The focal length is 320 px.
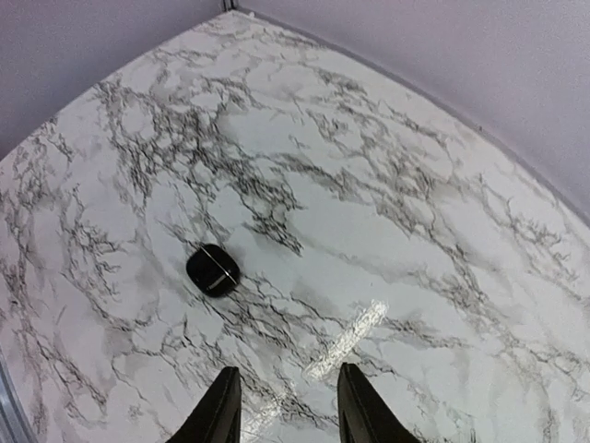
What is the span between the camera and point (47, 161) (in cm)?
43.0

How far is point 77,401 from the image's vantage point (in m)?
0.25

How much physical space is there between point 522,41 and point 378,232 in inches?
12.56

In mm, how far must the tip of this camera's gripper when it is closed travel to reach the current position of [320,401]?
197

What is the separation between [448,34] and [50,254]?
0.63 m

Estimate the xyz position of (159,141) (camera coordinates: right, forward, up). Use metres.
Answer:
(-0.184, 0.423, 0.111)

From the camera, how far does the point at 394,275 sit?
1.014 ft

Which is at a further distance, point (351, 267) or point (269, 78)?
point (269, 78)

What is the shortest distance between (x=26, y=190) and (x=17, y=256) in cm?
12.4

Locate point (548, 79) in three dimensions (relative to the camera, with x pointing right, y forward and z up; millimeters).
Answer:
(339, 286, 180)

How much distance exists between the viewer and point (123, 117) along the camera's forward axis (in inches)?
18.15

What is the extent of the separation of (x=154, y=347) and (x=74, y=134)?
0.41 m

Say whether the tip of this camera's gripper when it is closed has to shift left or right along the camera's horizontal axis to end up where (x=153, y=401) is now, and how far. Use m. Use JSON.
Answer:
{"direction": "left", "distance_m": 0.131}

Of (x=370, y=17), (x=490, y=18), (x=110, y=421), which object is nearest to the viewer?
(x=110, y=421)

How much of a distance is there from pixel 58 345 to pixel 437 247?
1.461 ft

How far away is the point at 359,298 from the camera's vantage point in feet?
0.98

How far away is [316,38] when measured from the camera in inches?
21.65

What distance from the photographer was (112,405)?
25.1cm

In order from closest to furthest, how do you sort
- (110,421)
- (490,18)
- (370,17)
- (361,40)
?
(110,421), (490,18), (370,17), (361,40)

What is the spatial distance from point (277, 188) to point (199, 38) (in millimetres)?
436

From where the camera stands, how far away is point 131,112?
1.528 ft

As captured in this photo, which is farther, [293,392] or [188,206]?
[188,206]

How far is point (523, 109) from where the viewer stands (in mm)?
345

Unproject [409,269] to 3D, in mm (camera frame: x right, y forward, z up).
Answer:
(127, 311, -53)

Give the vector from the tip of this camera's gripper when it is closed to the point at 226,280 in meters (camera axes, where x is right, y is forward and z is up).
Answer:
(-0.059, 0.202, -0.006)

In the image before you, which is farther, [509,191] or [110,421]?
[509,191]

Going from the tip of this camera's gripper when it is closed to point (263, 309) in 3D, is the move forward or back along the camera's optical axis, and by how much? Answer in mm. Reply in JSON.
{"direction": "forward", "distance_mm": 206}
